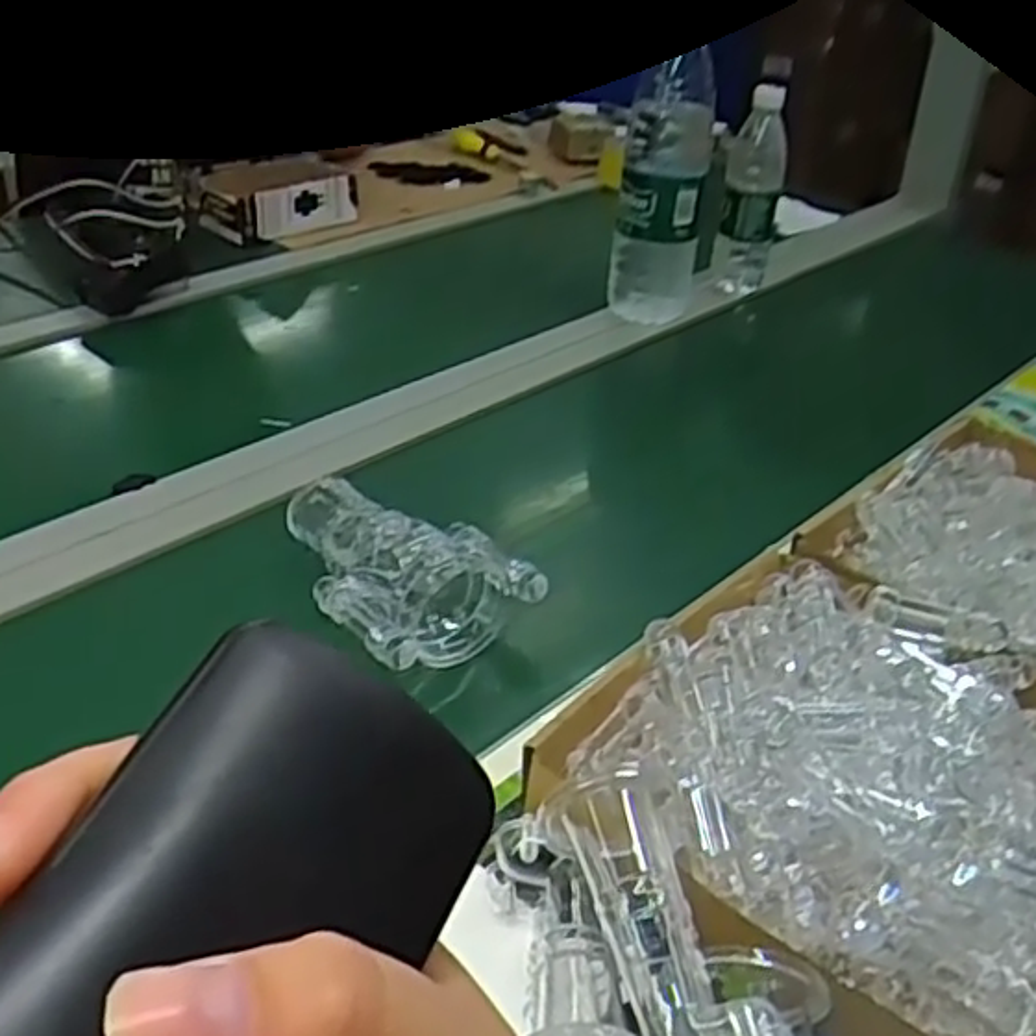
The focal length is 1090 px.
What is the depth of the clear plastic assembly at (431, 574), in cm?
75.5
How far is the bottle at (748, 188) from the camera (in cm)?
130.4
